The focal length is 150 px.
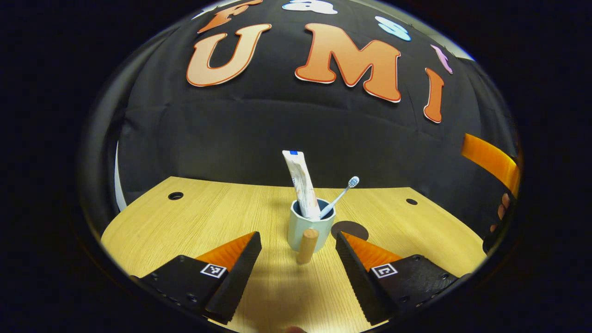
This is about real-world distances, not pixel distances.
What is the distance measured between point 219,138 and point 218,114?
0.098 m

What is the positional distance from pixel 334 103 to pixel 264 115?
0.732ft

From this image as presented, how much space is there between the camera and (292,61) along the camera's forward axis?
1.092 feet

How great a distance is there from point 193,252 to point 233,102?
0.473 m

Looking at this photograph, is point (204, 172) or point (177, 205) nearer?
point (177, 205)

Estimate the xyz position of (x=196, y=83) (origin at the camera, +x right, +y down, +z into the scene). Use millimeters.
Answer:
(-342, -345, 330)

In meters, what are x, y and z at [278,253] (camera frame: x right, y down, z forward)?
(-0.036, 0.188, 0.255)

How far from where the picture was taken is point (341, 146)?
48.5cm

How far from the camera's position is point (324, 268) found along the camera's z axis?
22.0 centimetres

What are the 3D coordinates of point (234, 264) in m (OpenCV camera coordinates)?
(-0.044, 0.075, 0.079)

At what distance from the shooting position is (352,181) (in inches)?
9.63

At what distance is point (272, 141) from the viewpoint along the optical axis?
0.464 meters

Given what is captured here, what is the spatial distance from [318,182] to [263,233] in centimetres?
31.2

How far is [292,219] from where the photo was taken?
246mm

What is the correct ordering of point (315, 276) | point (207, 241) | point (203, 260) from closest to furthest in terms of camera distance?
1. point (203, 260)
2. point (315, 276)
3. point (207, 241)

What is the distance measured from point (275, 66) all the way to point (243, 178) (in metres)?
0.451

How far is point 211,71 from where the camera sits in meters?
0.319

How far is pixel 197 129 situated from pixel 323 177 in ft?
1.642

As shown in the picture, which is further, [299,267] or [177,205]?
[177,205]

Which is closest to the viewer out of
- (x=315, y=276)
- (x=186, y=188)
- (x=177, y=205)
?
(x=315, y=276)

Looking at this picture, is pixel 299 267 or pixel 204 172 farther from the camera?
pixel 204 172

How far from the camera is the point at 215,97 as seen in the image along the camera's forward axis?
37.1 centimetres

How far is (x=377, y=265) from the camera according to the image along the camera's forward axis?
0.073 m
